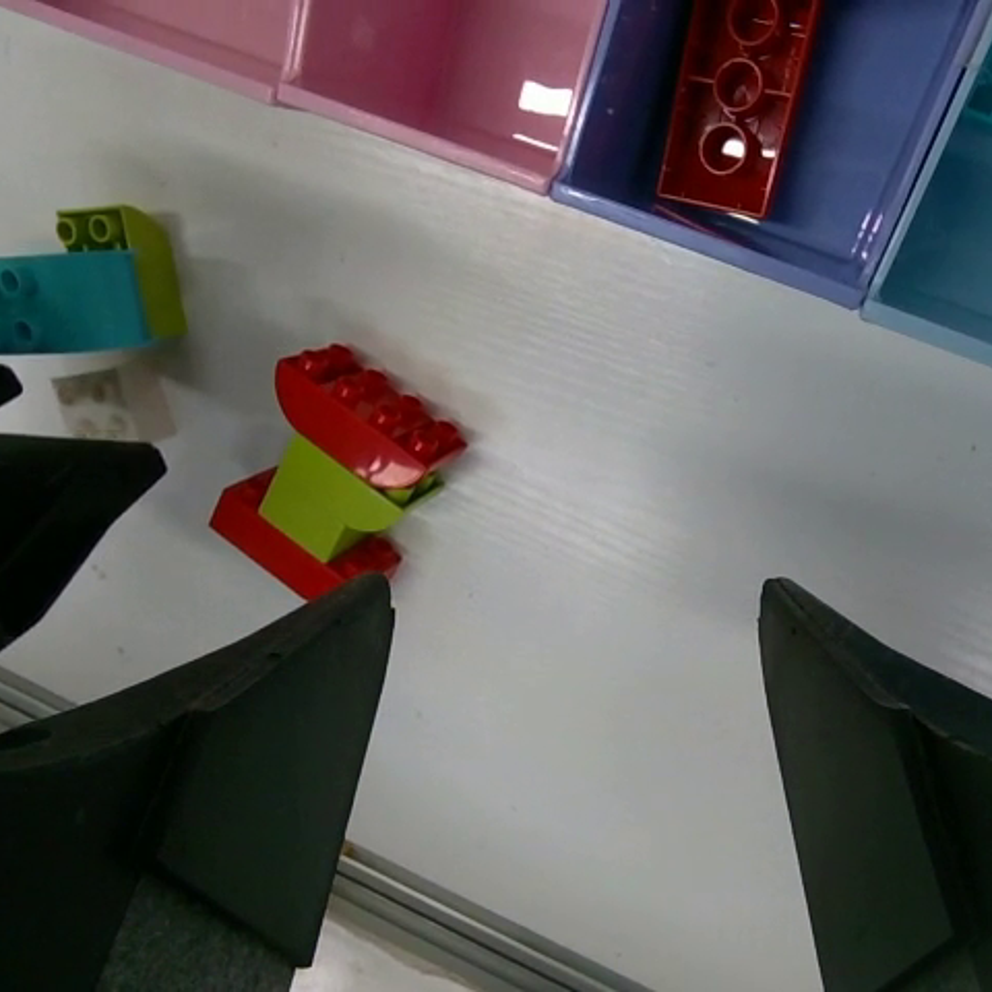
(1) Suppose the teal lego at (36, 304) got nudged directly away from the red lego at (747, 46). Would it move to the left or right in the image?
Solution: left
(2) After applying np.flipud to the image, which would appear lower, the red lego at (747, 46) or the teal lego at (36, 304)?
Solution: the red lego
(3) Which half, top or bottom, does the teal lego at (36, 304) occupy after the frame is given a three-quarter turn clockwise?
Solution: bottom
